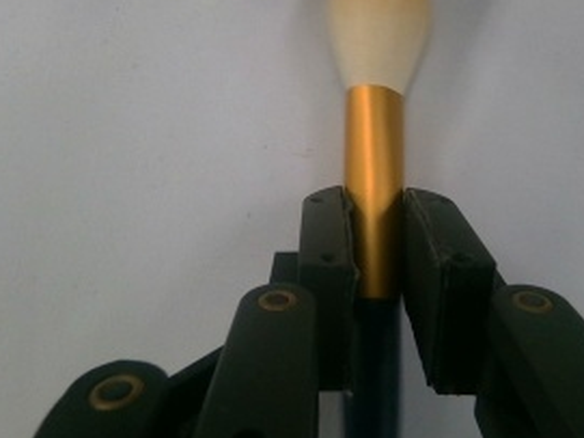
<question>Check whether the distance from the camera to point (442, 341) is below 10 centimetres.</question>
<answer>yep</answer>
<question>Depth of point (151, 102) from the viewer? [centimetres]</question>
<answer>The camera is 12.1 centimetres from point (151, 102).</answer>
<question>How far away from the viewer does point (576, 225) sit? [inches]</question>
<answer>The camera is 4.3 inches from point (576, 225).</answer>
